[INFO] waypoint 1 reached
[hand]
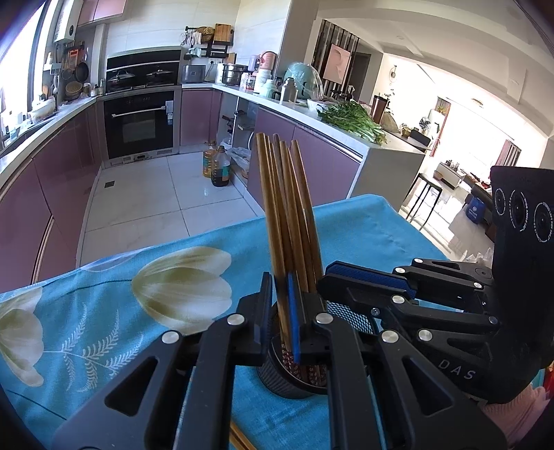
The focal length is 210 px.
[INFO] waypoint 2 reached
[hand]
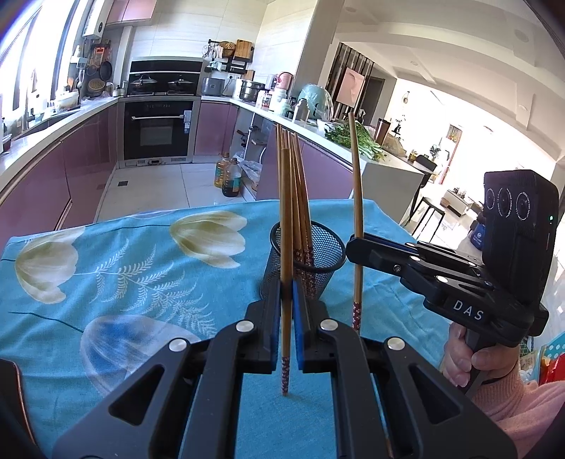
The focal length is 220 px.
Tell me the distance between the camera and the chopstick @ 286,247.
About 12.6 cm.

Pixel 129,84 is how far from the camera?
About 149.5 cm.

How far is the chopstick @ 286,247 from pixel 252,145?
About 179.7 cm.

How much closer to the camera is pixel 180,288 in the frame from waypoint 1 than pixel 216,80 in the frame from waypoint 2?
168.2 cm.

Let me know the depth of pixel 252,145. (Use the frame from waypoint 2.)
About 175.3 cm.

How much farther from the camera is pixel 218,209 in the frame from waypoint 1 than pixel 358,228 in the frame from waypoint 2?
138.6 cm.

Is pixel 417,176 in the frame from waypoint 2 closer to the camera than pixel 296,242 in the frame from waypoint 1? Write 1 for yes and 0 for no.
0

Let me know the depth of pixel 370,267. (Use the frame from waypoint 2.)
About 14.4 cm.

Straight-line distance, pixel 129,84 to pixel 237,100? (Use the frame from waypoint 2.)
About 129.6 cm.

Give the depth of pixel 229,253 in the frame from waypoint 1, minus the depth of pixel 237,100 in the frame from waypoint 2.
-161.5 cm.

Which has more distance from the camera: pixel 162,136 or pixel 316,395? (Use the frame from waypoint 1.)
Pixel 162,136.

